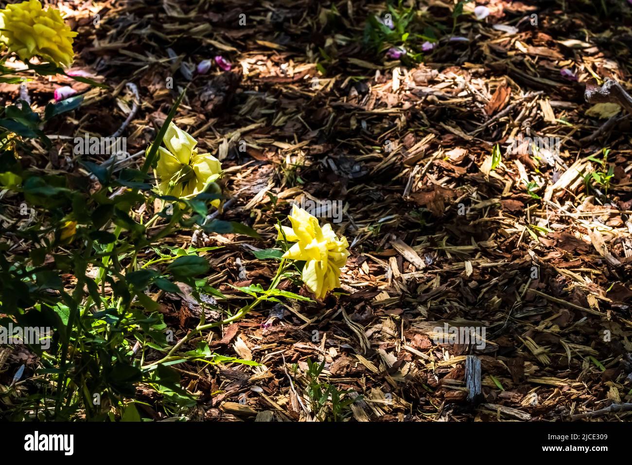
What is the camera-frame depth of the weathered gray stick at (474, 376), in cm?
220.1
